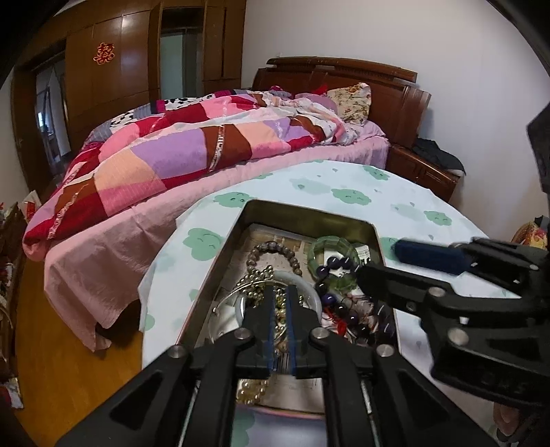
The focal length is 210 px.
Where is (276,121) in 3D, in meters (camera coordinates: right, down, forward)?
(-0.005, -0.550, 0.902)

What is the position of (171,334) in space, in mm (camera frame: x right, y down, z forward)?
(-91, 84, 151)

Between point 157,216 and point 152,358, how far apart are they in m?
0.517

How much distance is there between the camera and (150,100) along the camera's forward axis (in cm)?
202.3

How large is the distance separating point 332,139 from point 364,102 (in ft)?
2.039

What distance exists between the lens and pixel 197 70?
7.007 ft

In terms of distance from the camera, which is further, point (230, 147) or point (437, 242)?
point (230, 147)

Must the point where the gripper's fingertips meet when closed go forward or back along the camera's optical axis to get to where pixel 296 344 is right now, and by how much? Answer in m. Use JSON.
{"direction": "back", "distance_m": 0.056}

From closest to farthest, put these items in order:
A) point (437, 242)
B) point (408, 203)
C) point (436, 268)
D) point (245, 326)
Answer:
point (245, 326)
point (436, 268)
point (437, 242)
point (408, 203)

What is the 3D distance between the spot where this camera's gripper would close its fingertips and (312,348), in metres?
0.060

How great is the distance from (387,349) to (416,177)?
1.464m

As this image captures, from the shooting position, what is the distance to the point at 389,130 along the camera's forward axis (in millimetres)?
1245

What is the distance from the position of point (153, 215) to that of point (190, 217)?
1.236 ft

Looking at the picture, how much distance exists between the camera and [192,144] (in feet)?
2.049

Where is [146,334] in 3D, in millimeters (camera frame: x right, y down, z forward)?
(-116, 86, 148)

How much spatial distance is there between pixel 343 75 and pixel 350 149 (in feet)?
3.238

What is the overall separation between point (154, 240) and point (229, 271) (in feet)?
1.580

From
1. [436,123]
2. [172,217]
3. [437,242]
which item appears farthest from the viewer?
[436,123]

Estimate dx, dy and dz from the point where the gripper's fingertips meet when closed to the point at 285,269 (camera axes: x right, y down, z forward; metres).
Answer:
(0.009, -0.001, 0.089)

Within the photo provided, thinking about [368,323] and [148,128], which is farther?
[148,128]

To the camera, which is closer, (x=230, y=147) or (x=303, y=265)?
(x=303, y=265)

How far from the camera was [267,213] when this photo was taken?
246mm

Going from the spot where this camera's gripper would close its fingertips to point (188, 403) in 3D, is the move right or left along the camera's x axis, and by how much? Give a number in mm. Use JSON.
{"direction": "left", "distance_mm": 30}

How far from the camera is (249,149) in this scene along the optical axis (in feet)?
2.447

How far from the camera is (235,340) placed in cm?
7.4

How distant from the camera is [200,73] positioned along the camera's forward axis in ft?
7.092

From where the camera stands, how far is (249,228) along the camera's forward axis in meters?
0.254
